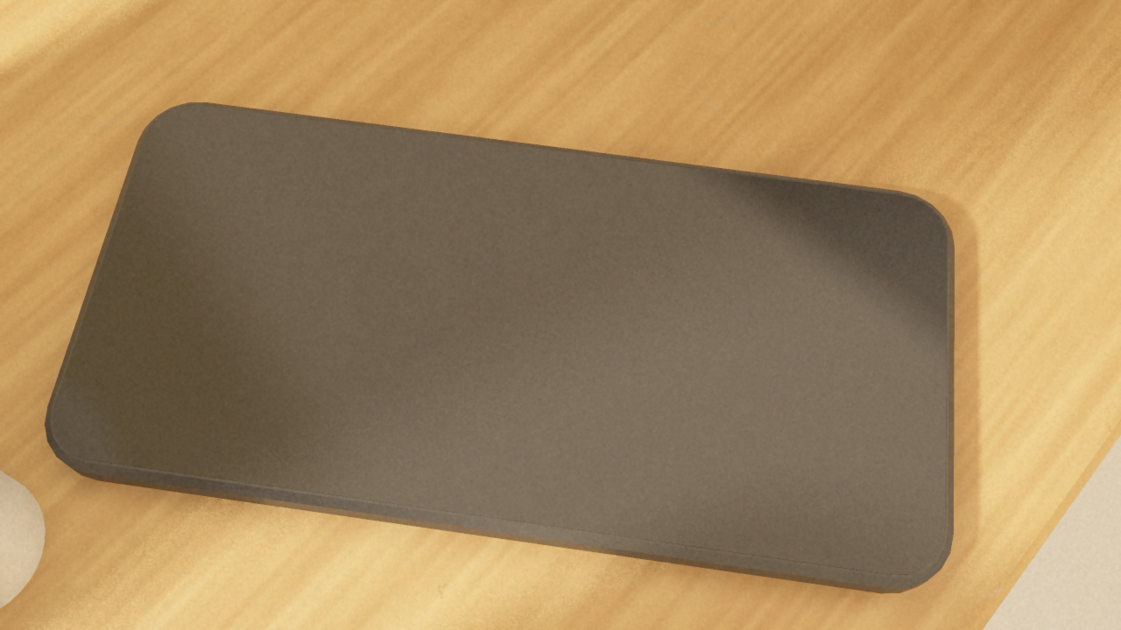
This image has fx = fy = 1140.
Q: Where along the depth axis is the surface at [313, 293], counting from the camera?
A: 21.1 cm
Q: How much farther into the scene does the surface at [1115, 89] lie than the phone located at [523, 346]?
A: 3.4 cm
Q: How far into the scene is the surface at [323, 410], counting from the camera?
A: 20.2 cm
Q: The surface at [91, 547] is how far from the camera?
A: 20.0 cm
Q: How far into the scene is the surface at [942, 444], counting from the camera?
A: 20.1 cm
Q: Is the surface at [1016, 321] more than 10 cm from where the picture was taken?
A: Yes
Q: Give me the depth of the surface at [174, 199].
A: 21.9 cm
